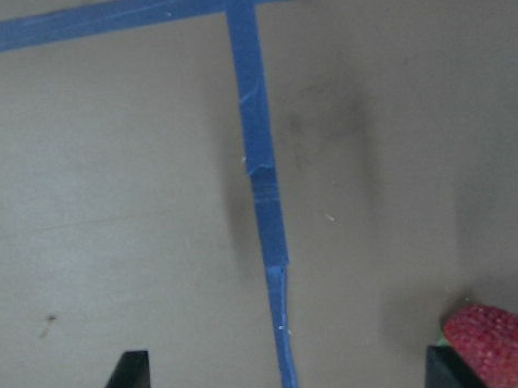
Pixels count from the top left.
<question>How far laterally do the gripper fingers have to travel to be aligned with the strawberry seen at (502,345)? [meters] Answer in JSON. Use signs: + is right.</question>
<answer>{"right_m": 0.077}</answer>
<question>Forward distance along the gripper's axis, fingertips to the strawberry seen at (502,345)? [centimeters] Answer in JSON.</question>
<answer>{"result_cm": 1.6}</answer>
